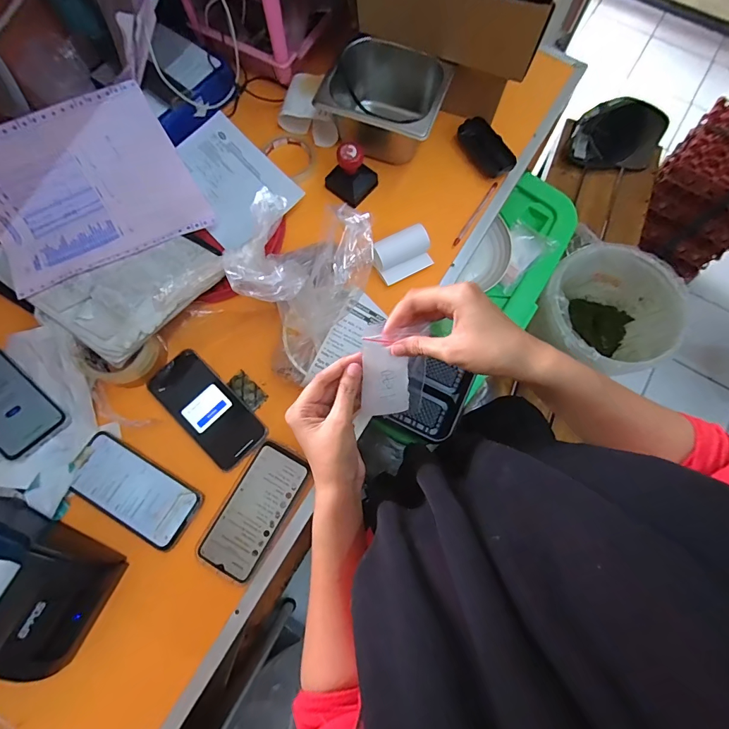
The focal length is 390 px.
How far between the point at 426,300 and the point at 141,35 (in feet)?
1.904

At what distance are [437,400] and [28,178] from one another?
0.690 meters

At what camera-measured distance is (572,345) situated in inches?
28.67

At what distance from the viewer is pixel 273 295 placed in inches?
14.11

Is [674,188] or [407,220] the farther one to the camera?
[674,188]

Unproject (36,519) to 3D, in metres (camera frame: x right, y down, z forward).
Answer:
(-0.401, 0.189, 0.479)

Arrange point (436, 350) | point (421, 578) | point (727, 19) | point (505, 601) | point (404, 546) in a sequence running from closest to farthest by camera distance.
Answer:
point (505, 601) → point (421, 578) → point (404, 546) → point (436, 350) → point (727, 19)

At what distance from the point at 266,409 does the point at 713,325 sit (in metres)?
1.790

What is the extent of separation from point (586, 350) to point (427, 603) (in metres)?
0.647

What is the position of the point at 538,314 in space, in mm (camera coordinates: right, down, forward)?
(338, -97, 764)

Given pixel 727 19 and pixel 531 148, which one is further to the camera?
pixel 727 19

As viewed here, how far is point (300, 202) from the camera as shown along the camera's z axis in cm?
62.2

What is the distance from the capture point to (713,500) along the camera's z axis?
21.7 centimetres

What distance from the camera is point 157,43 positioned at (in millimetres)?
619

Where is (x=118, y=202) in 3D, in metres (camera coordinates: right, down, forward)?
(-0.370, -0.243, 0.589)

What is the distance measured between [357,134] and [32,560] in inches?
27.58

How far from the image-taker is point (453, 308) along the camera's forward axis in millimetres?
313

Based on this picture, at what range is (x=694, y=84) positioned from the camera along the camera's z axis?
183.1 centimetres

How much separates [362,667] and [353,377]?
21.1 centimetres

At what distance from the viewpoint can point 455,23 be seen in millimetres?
560

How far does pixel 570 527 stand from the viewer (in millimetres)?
228

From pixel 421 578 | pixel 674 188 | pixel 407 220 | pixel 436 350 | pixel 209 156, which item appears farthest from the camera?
pixel 674 188

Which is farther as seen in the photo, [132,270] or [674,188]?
[674,188]
